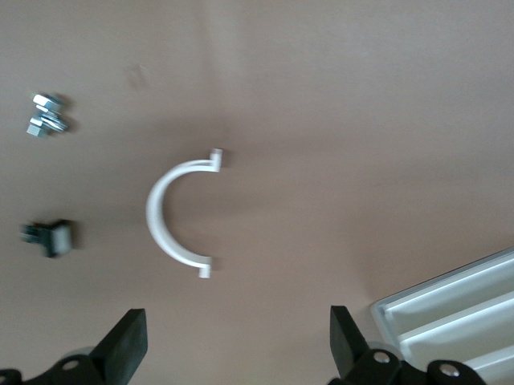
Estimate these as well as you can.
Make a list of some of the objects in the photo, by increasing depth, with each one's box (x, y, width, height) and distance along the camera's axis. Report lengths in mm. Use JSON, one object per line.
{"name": "silver metal fitting", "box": [27, 95, 41, 43], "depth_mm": 404}
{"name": "white plastic tray", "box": [372, 248, 142, 137], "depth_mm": 423}
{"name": "white curved plastic part", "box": [146, 148, 76, 130], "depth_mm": 456}

